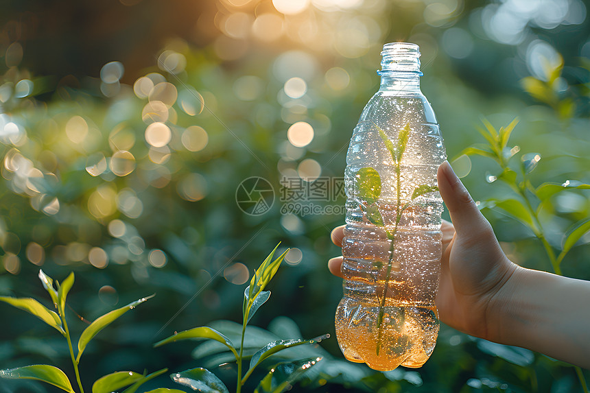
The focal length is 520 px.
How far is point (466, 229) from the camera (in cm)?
31.4
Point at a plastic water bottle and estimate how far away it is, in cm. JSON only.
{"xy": [393, 223], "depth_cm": 33.0}
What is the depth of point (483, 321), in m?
0.343
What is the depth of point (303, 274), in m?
0.424
